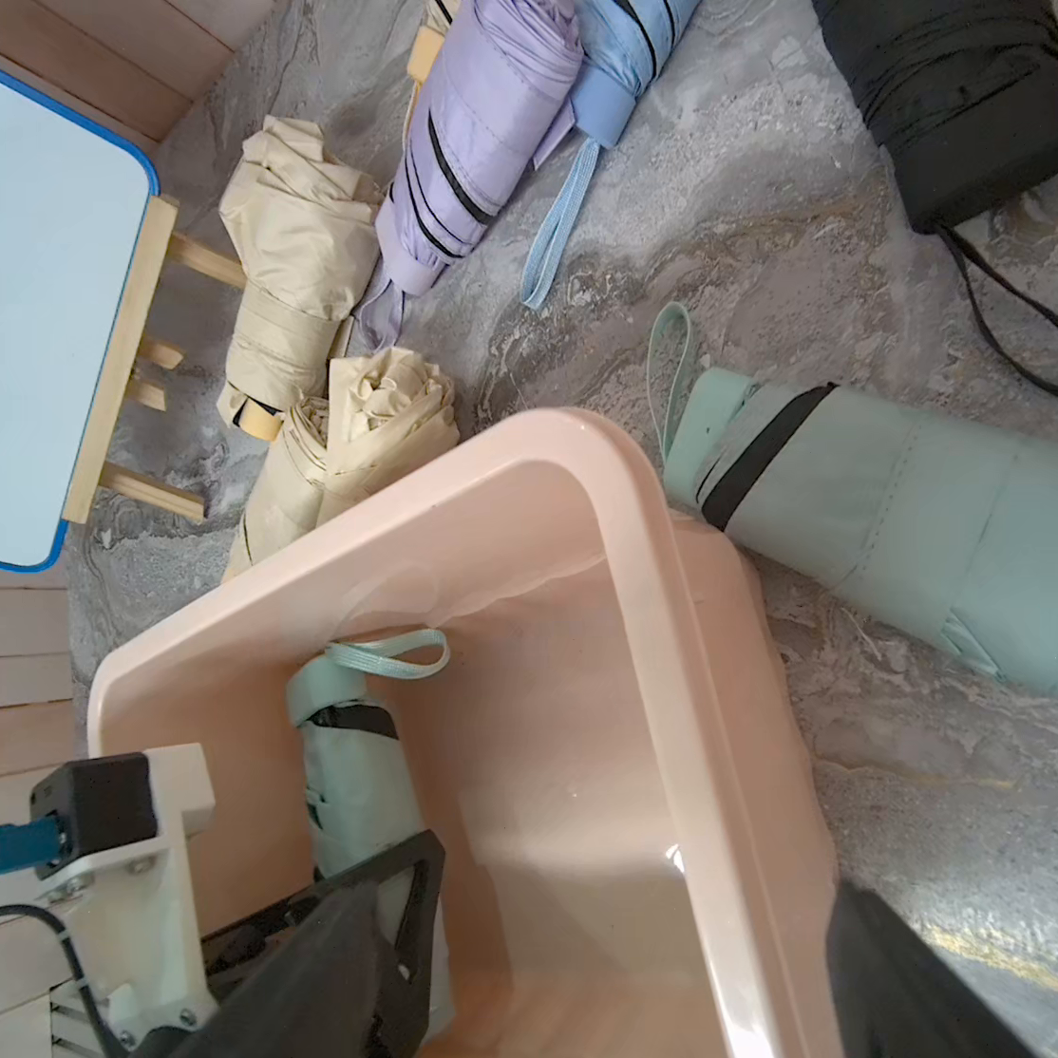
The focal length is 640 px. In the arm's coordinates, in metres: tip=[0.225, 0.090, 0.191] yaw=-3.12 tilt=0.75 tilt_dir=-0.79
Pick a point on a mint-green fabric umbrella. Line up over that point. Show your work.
Mint-green fabric umbrella: at (964, 528)
Going straight down, the gripper lands at: (866, 726)
Gap right in the picture ≈ 0.037 m
Gap up in the picture ≈ 0.067 m
Picture right, in the arm's axes = (cos(yaw), sin(yaw)) = (cos(-3.12), sin(-3.12)) = (-1.000, -0.022)
Picture up, in the arm's axes = (-sin(yaw), cos(yaw)) = (0.022, -1.000)
Move = gap right * picture right + gap up * picture up = 0.037 * (-1.000, -0.022) + 0.067 * (0.022, -1.000) = (-0.036, -0.068) m
Goal = tip + move = (0.225, 0.090) + (-0.036, -0.068) = (0.189, 0.022) m
Length of the move = sqrt((-0.036)^2 + (-0.068)^2) = 0.077 m
Lined up already (within 0.02 m)? 0.077 >= 0.02, so no
